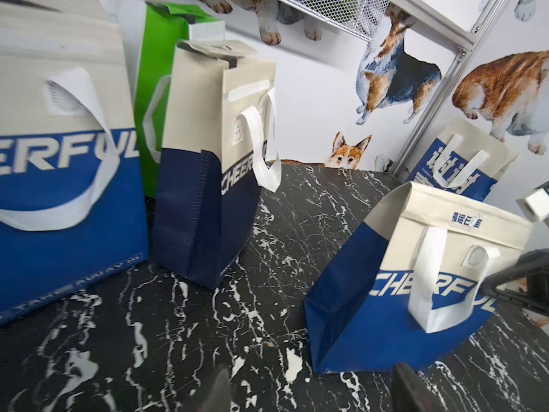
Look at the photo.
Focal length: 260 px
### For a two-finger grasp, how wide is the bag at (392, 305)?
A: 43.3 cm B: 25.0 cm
B

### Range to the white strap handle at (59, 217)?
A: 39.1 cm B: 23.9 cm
B

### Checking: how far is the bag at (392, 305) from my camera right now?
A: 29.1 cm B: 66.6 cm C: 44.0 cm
A

